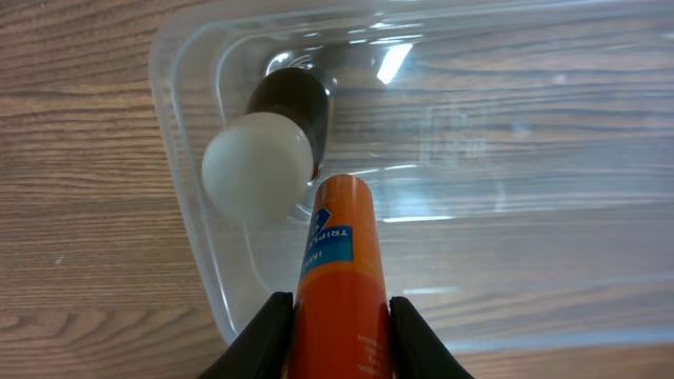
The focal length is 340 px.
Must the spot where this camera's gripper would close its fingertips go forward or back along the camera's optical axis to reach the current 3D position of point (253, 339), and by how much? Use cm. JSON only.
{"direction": "back", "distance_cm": 2.8}

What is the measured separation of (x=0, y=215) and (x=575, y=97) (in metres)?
0.372

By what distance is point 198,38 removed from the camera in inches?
7.32

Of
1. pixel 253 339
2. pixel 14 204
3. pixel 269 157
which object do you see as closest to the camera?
pixel 253 339

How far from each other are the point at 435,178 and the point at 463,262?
0.223 ft

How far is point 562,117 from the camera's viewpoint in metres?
0.200

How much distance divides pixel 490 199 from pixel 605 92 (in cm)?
8.7

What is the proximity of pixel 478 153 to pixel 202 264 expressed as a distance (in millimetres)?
199

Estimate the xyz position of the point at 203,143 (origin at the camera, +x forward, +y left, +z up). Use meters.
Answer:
(0.208, 0.082, 0.029)

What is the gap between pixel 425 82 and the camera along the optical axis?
0.636ft

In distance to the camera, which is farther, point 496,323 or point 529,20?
point 496,323

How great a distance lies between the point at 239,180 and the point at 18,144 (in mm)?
208

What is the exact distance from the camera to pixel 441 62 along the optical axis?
0.190 m

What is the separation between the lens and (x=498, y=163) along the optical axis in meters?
0.211

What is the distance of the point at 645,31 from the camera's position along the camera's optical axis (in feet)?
0.601

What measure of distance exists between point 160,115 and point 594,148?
0.263m

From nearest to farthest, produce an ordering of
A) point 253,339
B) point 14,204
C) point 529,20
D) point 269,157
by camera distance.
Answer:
1. point 253,339
2. point 269,157
3. point 529,20
4. point 14,204

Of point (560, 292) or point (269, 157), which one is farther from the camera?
point (560, 292)

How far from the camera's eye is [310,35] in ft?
0.608

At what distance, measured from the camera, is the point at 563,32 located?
18.3 centimetres

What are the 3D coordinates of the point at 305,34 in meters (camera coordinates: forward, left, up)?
(0.185, 0.018, 0.085)

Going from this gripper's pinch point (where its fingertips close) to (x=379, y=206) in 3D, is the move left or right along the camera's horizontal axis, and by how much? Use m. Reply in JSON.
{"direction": "right", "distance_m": 0.027}

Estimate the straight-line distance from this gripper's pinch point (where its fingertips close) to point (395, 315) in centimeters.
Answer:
2.1

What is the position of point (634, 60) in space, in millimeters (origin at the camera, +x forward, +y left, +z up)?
(188, -165, 72)

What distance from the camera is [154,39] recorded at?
0.611 feet

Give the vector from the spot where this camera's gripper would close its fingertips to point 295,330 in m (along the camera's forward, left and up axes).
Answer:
(-0.007, 0.010, -0.002)

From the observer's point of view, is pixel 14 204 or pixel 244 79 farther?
pixel 14 204
